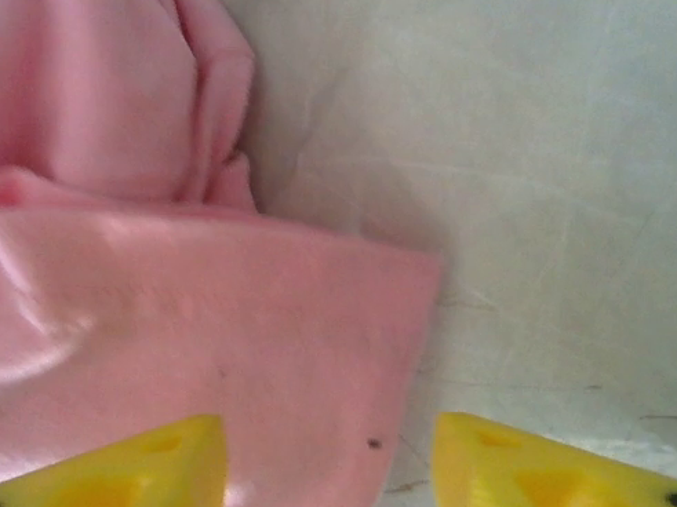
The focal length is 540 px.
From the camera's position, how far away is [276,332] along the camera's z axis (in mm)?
114

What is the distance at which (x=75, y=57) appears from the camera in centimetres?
10.0

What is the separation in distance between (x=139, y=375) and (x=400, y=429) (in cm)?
6.1

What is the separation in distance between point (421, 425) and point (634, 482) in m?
0.062

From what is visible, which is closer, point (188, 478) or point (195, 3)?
point (188, 478)

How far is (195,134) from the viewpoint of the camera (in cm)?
12.1

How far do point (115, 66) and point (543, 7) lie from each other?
7.9cm

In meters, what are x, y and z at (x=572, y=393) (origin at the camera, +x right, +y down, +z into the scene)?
(0.044, 0.026, 0.105)

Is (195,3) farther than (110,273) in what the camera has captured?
Yes

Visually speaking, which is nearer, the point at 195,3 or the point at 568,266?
the point at 568,266

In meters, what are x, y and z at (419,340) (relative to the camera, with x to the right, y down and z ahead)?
(0.017, 0.019, 0.118)

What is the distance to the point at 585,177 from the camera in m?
0.095

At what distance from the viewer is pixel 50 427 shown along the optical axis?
4.16 inches

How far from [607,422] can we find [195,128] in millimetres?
103

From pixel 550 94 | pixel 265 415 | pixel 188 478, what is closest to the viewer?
pixel 188 478

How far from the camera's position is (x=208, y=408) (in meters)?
0.114

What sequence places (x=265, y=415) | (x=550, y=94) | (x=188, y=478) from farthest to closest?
(x=265, y=415), (x=550, y=94), (x=188, y=478)

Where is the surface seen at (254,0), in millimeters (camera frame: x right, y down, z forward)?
(-20, -60, 125)

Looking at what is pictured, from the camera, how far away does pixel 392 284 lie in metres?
0.115

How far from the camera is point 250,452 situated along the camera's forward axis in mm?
117

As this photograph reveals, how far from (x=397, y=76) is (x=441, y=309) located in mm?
49

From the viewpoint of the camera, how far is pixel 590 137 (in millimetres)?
93
